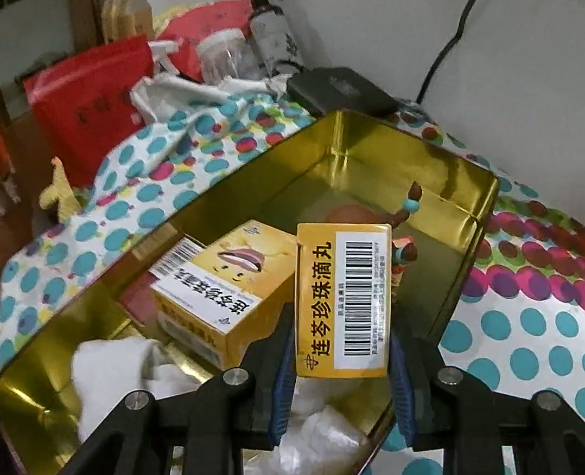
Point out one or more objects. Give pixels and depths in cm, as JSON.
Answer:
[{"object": "yellow box", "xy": [343, 299], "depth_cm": 10.4}, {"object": "gold tin", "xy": [457, 207], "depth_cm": 25.9}]

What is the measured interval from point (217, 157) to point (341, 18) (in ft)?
0.87

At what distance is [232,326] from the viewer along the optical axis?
0.447 feet

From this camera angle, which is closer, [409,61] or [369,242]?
[369,242]

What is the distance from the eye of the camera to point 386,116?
1.220 feet

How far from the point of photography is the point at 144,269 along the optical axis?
0.18m

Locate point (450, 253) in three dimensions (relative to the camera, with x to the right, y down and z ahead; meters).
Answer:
(0.118, 0.013, 0.232)

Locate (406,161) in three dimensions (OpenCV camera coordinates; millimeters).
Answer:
(96, -65, 268)

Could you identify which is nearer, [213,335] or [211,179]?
[213,335]

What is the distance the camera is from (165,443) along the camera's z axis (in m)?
0.07

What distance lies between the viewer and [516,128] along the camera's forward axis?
0.929ft

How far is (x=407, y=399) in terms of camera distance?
0.07m

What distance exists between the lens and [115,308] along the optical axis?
0.582ft

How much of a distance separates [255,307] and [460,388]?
95 mm

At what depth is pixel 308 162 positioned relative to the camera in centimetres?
28.5

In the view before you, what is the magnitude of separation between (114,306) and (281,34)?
0.41 metres

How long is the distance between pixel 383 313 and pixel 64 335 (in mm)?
166

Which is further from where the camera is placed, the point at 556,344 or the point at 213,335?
the point at 556,344
